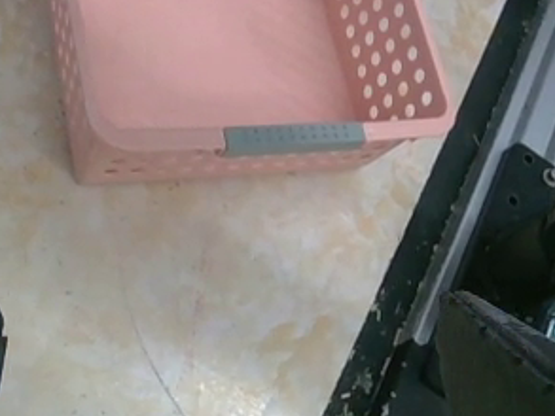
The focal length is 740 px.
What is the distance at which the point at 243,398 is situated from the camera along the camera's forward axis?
404 millimetres

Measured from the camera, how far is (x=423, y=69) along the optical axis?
43.7 centimetres

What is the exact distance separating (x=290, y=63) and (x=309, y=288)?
15.3 centimetres

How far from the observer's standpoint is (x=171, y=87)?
0.450m

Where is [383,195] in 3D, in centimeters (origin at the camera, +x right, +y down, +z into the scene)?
(6.8, -0.8, 49.1)

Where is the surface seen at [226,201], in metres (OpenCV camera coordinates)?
(-0.031, -0.004, 0.440)

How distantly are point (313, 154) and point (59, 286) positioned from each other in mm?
151

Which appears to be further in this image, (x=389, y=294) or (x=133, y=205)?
(x=389, y=294)

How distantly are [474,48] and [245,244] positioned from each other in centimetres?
26.1

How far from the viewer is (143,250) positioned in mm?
408

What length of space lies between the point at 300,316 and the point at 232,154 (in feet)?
0.395

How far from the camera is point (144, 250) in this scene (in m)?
0.408

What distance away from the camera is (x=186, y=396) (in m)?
0.390

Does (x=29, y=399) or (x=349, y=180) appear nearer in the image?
(x=29, y=399)

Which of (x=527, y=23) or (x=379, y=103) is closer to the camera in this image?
(x=379, y=103)

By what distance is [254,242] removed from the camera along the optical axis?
439 mm

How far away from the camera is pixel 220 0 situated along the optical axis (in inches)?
19.24

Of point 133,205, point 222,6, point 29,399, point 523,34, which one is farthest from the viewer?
point 523,34

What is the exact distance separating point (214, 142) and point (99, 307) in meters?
0.111

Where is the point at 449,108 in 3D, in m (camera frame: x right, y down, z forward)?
(0.095, -0.055, 0.422)

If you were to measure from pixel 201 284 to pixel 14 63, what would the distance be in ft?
0.545

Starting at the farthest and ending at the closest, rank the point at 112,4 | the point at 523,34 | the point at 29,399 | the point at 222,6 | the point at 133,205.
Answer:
the point at 523,34 → the point at 222,6 → the point at 112,4 → the point at 133,205 → the point at 29,399

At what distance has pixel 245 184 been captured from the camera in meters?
0.450
